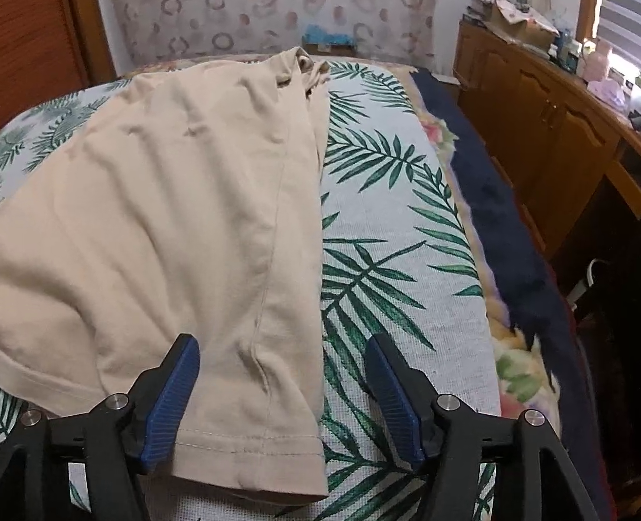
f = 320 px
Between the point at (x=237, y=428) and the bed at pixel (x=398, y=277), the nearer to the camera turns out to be the point at (x=237, y=428).
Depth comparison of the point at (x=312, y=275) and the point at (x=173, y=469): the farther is the point at (x=312, y=275).
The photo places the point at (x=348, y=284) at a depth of 5.7 inches.
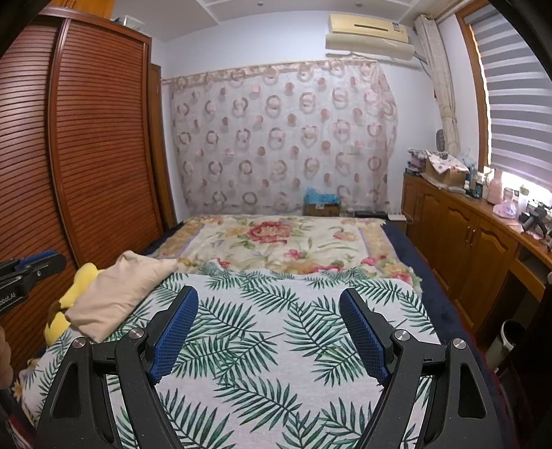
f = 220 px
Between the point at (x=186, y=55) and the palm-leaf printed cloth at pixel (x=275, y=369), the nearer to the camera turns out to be the palm-leaf printed cloth at pixel (x=275, y=369).
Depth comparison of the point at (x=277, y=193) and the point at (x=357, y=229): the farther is the point at (x=277, y=193).
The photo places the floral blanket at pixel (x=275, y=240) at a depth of 47.8 inches.
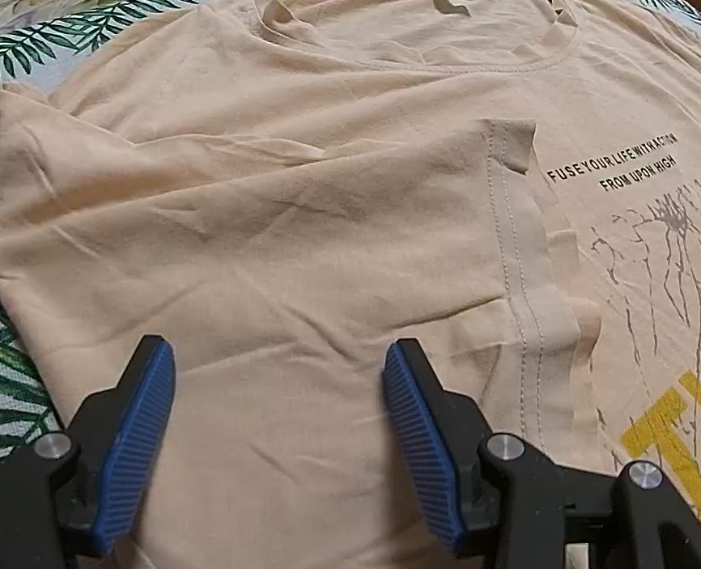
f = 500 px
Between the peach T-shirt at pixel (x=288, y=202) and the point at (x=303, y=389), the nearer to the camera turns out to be the point at (x=303, y=389).
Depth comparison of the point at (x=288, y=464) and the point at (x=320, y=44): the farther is the point at (x=320, y=44).
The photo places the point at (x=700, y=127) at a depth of 8.5 inches.
